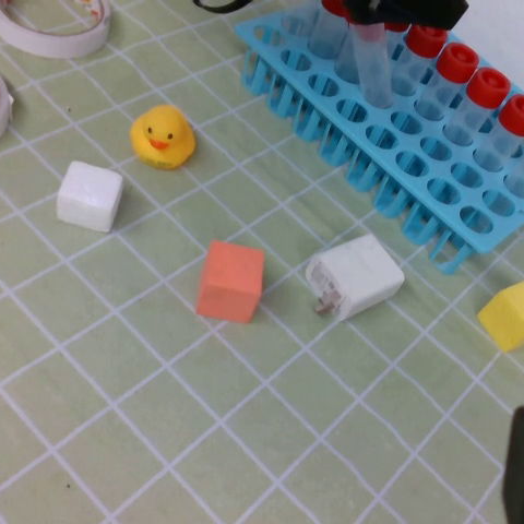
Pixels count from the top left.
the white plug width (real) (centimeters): 6
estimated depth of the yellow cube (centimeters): 49
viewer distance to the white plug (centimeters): 47
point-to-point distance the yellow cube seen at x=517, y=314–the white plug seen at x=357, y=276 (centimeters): 13
